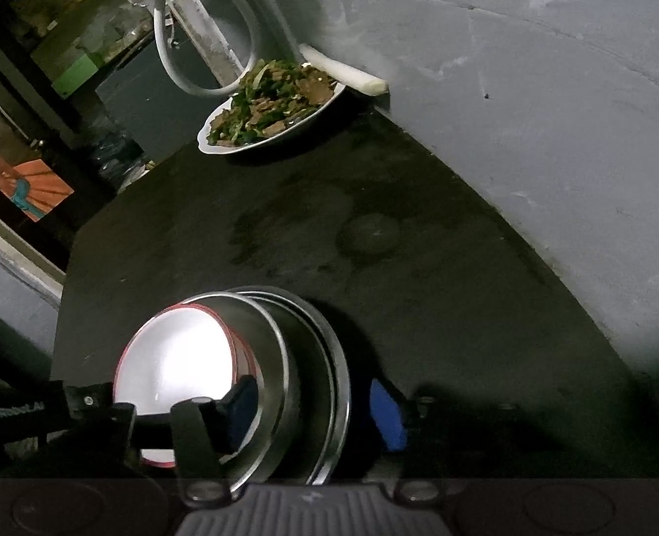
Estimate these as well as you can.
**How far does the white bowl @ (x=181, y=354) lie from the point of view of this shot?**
approximately 6.5 inches

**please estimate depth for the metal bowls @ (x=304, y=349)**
approximately 7.4 inches

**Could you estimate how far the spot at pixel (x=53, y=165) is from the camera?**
approximately 47.4 inches

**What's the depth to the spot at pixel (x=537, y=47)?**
approximately 4.6 inches

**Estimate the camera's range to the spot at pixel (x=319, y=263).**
approximately 10.5 inches

